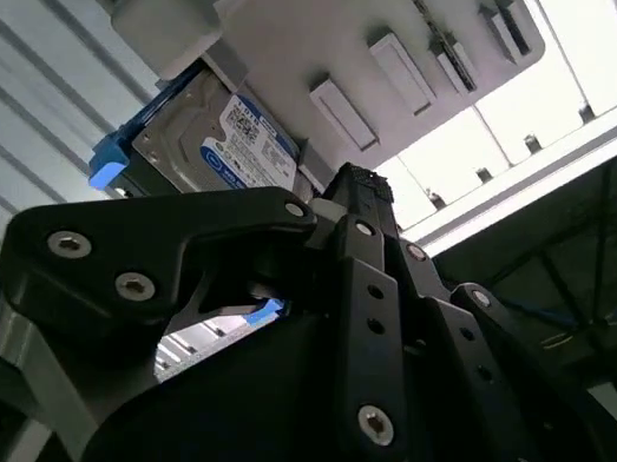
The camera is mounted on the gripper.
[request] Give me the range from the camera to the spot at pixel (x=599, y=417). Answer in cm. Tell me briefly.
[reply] It's roughly 9.0 cm from the lens.
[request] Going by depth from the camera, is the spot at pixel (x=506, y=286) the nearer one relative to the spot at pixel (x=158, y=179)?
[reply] no
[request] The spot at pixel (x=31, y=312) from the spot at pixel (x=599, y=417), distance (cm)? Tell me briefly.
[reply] About 10.3 cm, straight-line.
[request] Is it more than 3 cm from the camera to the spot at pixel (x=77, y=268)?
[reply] yes
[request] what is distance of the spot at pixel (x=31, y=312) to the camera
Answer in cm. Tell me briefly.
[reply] Depth: 6.9 cm.
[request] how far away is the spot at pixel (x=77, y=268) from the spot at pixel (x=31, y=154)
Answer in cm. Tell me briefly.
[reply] I'd say 34.3 cm.
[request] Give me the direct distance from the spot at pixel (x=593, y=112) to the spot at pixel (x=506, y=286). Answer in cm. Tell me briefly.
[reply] 116.5 cm
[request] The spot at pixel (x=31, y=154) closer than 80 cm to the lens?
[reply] yes
